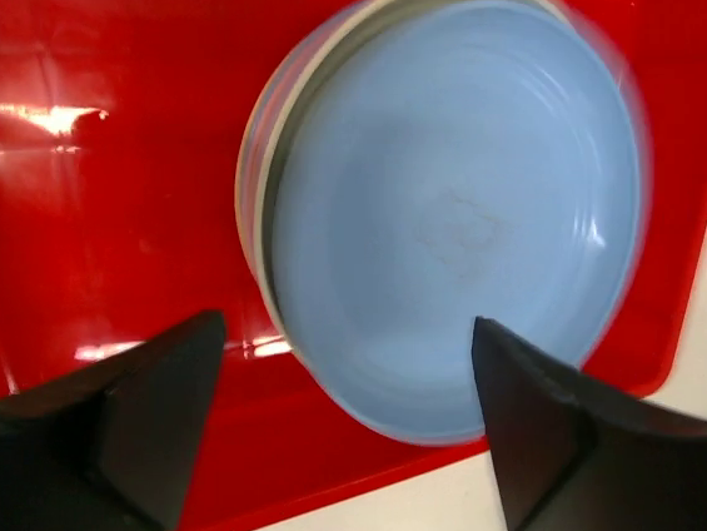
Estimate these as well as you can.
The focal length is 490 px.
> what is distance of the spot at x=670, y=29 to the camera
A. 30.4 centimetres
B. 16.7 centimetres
A. 30.4 centimetres
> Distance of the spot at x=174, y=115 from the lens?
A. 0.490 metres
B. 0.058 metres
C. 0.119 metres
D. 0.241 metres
D. 0.241 metres
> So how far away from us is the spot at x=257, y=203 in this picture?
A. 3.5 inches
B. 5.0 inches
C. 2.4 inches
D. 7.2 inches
D. 7.2 inches
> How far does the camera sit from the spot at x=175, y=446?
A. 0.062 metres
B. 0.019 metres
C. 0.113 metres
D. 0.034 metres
C. 0.113 metres
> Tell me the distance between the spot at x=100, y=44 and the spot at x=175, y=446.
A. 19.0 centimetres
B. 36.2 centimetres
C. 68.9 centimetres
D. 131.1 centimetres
A. 19.0 centimetres
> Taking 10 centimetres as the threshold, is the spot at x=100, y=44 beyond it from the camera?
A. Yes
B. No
A. Yes
